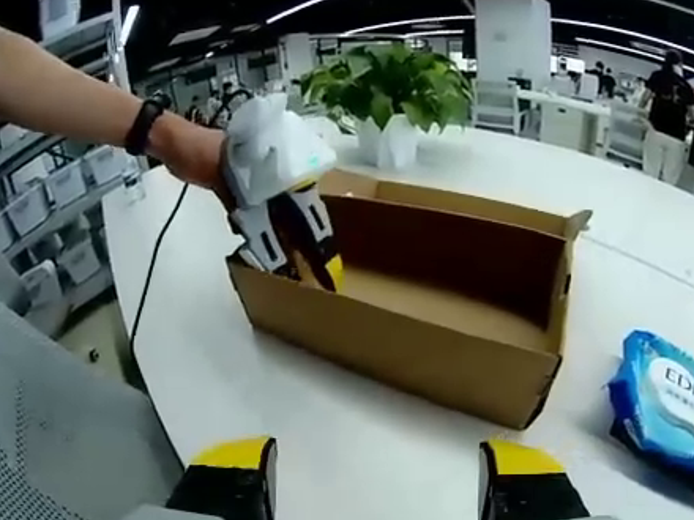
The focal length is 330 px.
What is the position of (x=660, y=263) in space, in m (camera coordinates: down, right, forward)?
(-0.006, 0.473, 0.340)

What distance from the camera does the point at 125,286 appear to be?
46.6 cm

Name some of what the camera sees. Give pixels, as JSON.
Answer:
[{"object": "open cardboard box", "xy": [402, 308]}]

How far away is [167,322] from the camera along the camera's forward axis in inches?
14.64

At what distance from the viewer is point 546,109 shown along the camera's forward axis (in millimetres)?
2453

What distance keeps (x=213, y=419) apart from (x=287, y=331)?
0.111m

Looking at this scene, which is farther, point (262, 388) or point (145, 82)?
point (145, 82)

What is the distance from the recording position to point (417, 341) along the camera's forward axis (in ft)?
0.713

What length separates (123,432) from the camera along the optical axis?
8.29 inches

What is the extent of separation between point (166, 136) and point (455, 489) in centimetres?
36.2

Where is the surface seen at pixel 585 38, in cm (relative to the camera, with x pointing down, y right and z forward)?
(-393.0, 388.1, 361.9)

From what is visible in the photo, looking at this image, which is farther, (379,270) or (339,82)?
(339,82)

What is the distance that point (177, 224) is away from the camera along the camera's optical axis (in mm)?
645

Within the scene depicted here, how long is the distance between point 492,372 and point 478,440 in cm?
6.2

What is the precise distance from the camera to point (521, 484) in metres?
0.064

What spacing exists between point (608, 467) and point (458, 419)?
0.434 ft

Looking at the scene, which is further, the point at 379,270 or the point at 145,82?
the point at 145,82

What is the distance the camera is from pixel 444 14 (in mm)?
4442
